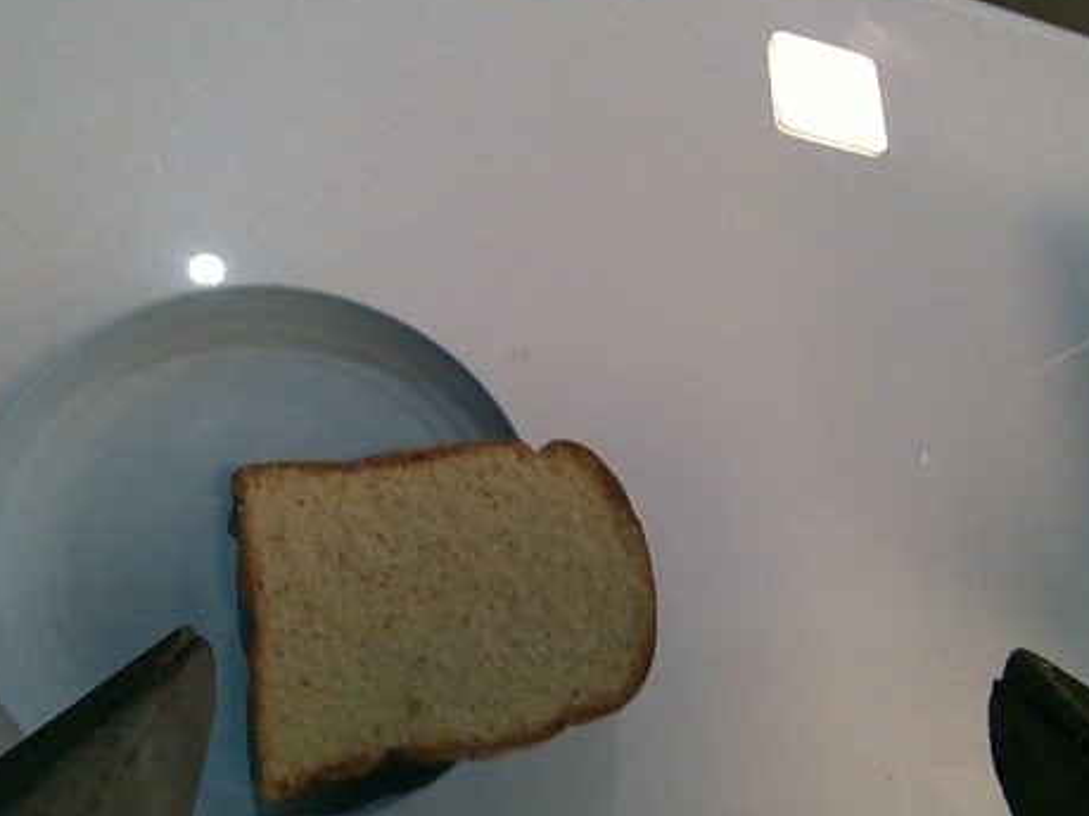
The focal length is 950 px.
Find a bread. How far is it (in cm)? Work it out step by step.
Position in the image: (451, 598)
Endpoints: (252, 633), (653, 591)
Apparent size = √((653 − 252)² + (633 − 591)²) = 403 px
Real size ≈ 13.5 cm
Depth = focal length × real size ÷ apparent size = 950 × 13.5 ÷ 403 = 31.8 cm
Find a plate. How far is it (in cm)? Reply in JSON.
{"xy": [98, 542], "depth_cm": 32.2}
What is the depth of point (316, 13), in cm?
46.0
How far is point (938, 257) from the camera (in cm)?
52.1
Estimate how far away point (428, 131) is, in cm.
44.9
